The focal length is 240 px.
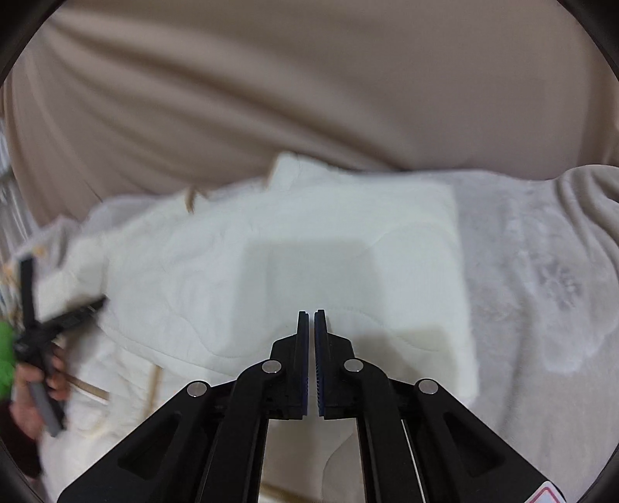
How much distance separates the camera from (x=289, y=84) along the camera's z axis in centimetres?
20.5

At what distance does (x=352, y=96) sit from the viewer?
21.6 centimetres

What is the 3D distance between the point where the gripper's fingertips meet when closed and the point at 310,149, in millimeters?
232

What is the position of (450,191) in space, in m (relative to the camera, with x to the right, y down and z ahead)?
(0.163, -0.080, 0.240)

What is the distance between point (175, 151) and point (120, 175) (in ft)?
0.357

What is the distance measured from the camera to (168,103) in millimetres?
194

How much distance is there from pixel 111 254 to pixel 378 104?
460 millimetres

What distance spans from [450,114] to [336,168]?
16.8 cm

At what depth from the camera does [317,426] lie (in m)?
0.140

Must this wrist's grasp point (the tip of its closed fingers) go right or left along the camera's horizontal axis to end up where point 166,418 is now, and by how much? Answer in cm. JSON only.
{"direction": "left", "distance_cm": 4.5}

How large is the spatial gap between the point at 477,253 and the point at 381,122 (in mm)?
179

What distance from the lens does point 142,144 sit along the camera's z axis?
22.7 centimetres

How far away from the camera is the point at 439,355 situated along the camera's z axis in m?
0.145

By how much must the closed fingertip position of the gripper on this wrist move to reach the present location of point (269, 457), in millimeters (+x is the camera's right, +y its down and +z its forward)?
(-33, 109, 1)

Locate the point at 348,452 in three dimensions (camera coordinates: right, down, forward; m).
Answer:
(0.025, 0.132, 0.124)

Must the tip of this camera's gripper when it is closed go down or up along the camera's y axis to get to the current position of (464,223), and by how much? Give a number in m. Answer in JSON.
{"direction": "up", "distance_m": 0.075}

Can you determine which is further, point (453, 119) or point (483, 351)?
point (453, 119)

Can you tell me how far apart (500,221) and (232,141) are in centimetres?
33.3

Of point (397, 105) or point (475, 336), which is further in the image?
point (397, 105)

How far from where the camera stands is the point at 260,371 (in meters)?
0.077

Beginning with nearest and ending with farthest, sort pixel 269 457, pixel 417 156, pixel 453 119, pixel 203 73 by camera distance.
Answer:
pixel 269 457, pixel 203 73, pixel 453 119, pixel 417 156

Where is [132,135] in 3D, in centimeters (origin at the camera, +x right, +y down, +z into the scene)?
(-22.8, -15.9, 21.0)

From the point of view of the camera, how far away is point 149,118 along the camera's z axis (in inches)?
7.93

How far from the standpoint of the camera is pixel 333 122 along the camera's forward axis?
0.806 ft

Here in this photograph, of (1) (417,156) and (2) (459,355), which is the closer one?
(2) (459,355)

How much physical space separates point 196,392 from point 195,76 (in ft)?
0.910

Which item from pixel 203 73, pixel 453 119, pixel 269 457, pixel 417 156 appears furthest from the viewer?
pixel 417 156
